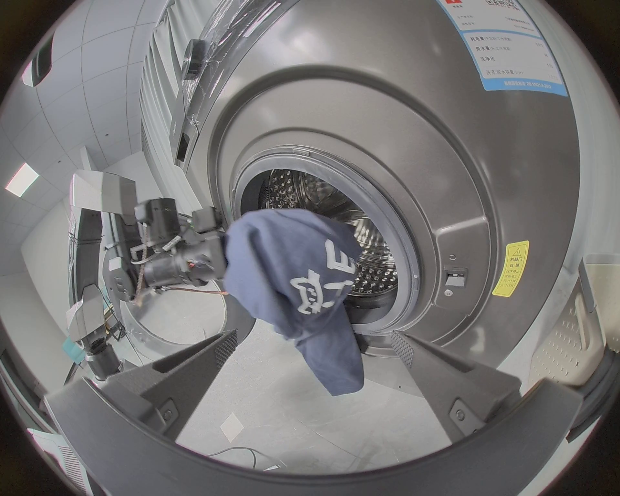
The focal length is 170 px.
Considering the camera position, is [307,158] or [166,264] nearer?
[307,158]

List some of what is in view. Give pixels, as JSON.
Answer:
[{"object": "garment", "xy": [291, 271]}]

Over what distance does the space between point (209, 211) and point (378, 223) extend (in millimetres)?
201

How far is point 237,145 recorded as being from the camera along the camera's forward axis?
0.191 metres

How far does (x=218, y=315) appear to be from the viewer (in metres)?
0.394

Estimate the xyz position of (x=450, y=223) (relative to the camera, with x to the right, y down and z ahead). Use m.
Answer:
(0.105, -0.018, 0.103)

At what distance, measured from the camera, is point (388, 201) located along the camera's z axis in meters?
0.126

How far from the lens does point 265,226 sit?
0.542 ft

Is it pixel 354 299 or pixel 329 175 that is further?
pixel 354 299

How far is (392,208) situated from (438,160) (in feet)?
0.164

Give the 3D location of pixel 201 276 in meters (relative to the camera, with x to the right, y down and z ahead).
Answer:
(-0.142, 0.039, 0.193)

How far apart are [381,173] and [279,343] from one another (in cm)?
78.0

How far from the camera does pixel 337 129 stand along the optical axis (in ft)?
0.376

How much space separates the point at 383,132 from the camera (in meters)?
0.097

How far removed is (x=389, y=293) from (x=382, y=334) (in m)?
0.073

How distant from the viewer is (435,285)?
139 mm

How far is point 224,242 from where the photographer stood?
188mm

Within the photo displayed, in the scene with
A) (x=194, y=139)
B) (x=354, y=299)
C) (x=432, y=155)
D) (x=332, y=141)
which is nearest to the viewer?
(x=432, y=155)
